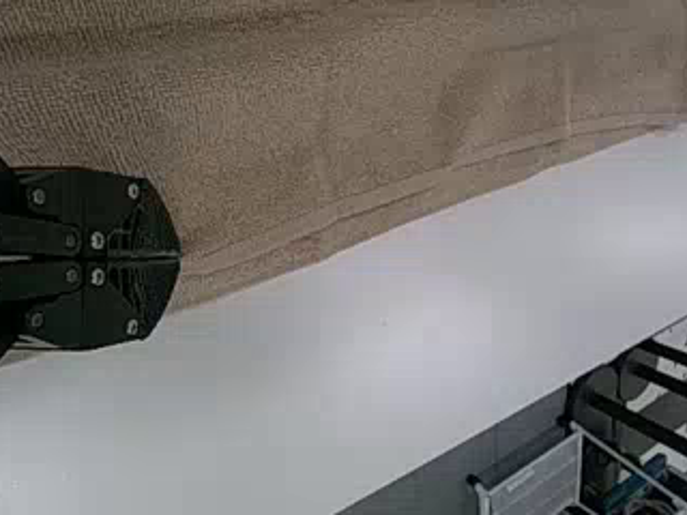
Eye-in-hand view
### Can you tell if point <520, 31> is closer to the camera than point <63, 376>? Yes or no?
no

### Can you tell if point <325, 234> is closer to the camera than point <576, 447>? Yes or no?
yes

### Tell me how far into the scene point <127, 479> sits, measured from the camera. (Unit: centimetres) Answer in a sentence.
From where the picture was taken, point <127, 479> is about 25 cm away.

